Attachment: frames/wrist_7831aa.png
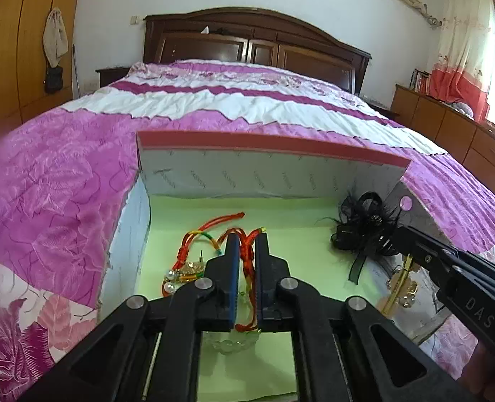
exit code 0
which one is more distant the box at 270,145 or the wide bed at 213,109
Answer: I think the wide bed.
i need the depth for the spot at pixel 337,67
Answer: Approximately 1.553 m.
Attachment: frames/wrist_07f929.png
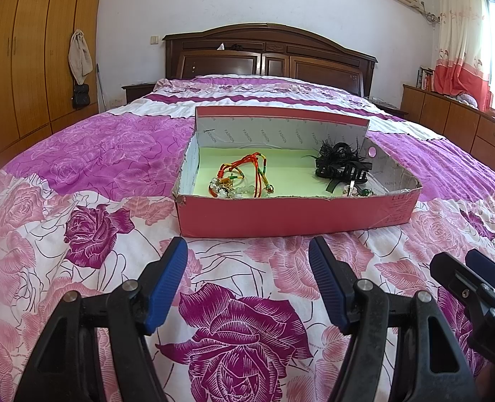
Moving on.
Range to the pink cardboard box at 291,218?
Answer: Approximately 0.189 m.
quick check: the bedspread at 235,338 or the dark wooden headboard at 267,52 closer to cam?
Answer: Pretty sure it's the bedspread.
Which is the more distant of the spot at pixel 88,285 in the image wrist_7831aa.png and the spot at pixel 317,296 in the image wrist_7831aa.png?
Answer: The spot at pixel 88,285 in the image wrist_7831aa.png is farther.
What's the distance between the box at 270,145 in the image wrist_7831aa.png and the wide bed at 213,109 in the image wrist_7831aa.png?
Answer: It comes to 0.341 m.
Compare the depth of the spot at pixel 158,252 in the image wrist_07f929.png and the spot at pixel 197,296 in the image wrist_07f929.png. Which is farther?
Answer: The spot at pixel 158,252 in the image wrist_07f929.png sits farther back.
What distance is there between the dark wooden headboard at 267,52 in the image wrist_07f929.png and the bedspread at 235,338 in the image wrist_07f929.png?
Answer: Best guess: 2.086 m.
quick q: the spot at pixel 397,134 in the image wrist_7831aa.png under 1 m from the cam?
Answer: yes
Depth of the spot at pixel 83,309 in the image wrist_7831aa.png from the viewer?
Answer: Its depth is about 0.105 m.
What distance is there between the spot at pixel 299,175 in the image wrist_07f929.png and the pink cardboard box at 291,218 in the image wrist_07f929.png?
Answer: Estimated: 0.130 m.
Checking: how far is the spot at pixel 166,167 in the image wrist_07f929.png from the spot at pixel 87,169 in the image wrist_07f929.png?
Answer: My estimate is 0.137 m.
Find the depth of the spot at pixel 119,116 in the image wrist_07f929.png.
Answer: About 0.528 m.
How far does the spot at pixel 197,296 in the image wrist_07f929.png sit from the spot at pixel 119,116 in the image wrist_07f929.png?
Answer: Close to 0.599 m.
